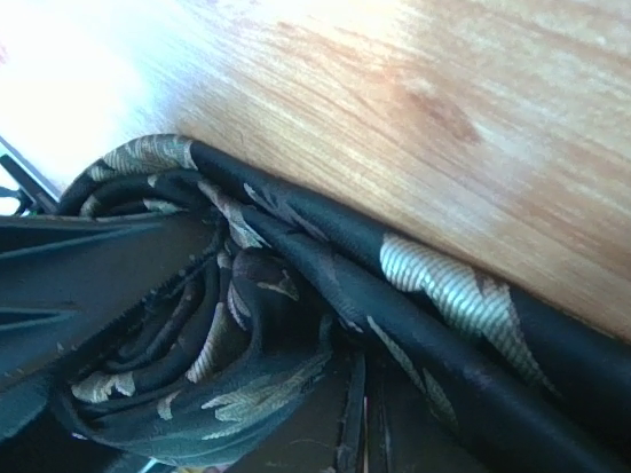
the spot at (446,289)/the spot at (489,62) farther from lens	the spot at (446,289)
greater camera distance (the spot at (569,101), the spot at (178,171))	the spot at (178,171)
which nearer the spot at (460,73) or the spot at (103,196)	the spot at (460,73)
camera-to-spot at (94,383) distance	153 millimetres
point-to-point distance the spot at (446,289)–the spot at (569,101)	41 millimetres
